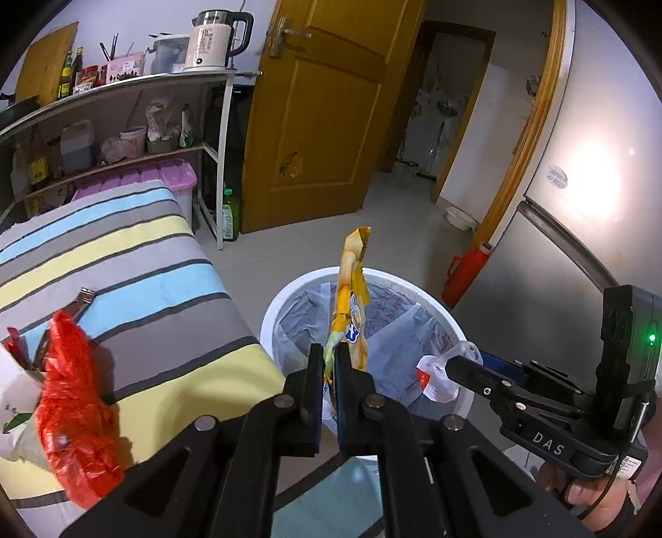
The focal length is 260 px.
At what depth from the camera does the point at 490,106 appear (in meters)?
1.449

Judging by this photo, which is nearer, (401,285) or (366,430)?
(366,430)

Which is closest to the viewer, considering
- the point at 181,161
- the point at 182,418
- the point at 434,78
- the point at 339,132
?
the point at 182,418

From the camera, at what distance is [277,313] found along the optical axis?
25.5 cm

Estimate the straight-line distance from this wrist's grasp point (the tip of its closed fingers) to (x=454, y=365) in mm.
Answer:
94

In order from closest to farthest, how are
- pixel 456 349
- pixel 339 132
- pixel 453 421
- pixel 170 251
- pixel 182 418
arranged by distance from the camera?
pixel 453 421 < pixel 182 418 < pixel 456 349 < pixel 170 251 < pixel 339 132

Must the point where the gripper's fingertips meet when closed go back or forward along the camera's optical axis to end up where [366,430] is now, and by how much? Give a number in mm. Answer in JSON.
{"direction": "back", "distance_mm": 67}

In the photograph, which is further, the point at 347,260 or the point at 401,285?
the point at 401,285

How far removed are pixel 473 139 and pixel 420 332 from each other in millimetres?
2259

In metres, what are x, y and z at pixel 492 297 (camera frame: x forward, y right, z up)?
(0.528, 0.403, -0.032)

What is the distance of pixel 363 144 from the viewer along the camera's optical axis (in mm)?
1222

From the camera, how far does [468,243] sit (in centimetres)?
176.1

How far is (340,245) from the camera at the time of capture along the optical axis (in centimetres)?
126.5

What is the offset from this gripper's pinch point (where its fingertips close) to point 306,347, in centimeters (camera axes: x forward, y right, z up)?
(24.8, -3.2, -6.2)

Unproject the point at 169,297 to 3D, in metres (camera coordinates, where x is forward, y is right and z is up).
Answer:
(0.181, -0.130, -0.011)

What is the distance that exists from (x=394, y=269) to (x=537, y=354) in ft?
2.748

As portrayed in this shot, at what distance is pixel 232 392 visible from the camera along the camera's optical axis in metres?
0.142

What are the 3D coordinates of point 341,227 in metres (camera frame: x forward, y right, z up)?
(1.394, 0.079, 0.313)

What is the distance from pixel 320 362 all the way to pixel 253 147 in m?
1.009

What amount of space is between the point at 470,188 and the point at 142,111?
246.0cm

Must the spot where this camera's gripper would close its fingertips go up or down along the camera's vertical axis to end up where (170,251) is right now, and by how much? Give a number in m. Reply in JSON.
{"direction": "up", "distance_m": 0.067}

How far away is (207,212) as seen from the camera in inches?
43.46

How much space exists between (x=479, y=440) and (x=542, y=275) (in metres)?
0.561

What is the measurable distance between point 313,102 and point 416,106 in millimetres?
2199

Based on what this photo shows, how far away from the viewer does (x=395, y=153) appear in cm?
255.1

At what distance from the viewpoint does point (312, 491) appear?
10.7 centimetres

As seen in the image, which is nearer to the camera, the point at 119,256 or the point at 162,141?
the point at 119,256
